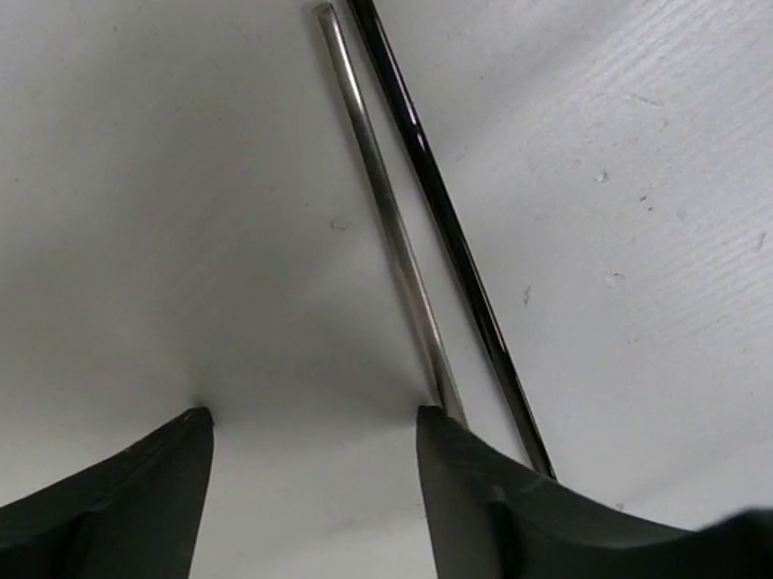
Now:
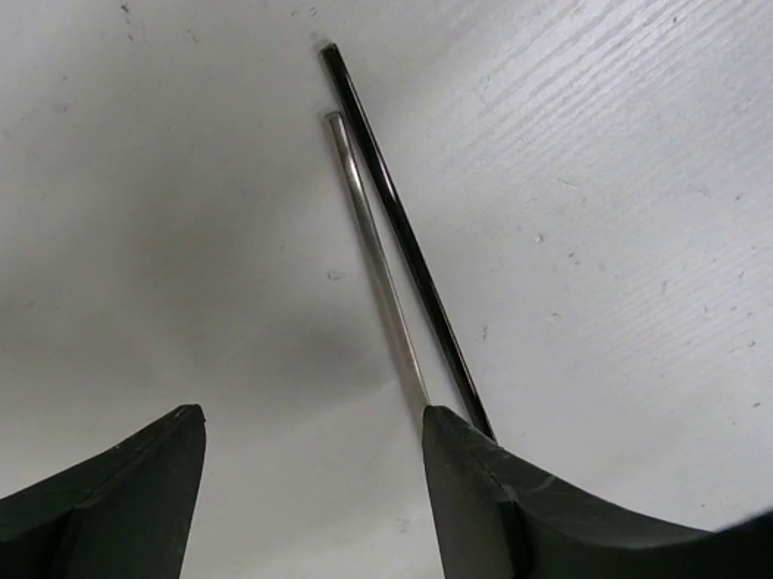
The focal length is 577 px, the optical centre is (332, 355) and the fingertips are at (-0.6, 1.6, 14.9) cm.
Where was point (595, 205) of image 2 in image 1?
[682, 130]
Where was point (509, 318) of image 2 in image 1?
[558, 278]
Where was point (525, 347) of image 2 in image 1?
[576, 315]
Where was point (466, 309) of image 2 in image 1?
[504, 267]
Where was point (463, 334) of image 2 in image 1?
[499, 297]
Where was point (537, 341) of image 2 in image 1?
[591, 308]
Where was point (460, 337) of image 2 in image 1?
[495, 301]
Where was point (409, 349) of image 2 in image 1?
[430, 316]
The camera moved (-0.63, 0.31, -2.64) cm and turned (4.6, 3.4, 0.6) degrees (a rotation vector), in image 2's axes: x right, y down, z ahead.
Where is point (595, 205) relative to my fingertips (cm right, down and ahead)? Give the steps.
Match in image 1: (682, 130)
Lens distortion: small
Corrected for the turn = (682, 130) rotated by (-4.6, -3.4, -0.6) degrees = (626, 185)
Shift in x = 626 - 595 = 31 px
Pixels from centre = 626 - 332 = 294 px
Depth = (focal length × move right - pixels from centre × move ahead) / shift = (577 × (-0.63) - 294 × (-2.64)) / 31 = (-363.51 - (-776.16)) / 31 = 412.65 / 31 = 13.3 cm
Right of the camera = (x - centre x) × depth / focal length = (595 - 332) × 13.3 / 577 = 6.1 cm
Down from the camera = (y - centre y) × depth / focal length = (205 - 355) × 13.3 / 577 = -3.5 cm
Offset = (right, down, depth) - fingertips = (6.1, -3.5, 13.3) - (-0.6, 1.6, 14.9) = (6.7, -5.1, -1.6) cm
Between the fingers? no
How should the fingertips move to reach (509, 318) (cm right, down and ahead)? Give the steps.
Match in image 1: (558, 278)
Lens distortion: small
Corrected for the turn = (558, 278) rotated by (-4.6, -3.4, -0.6) degrees = (517, 324)
Shift in x = 517 - 509 = 8 px, too small to triangulate
Depth ≈ 15.4 cm
Right of the camera = (x - centre x) × depth / focal length = (509 - 332) × 15.4 / 577 = 4.7 cm
Down from the camera = (y - centre y) × depth / focal length = (318 - 355) × 15.4 / 577 = -1.0 cm
Offset = (right, down, depth) - fingertips = (4.7, -1.0, 15.4) - (-0.6, 1.6, 14.9) = (5.3, -2.6, 0.5) cm
Between the fingers? no
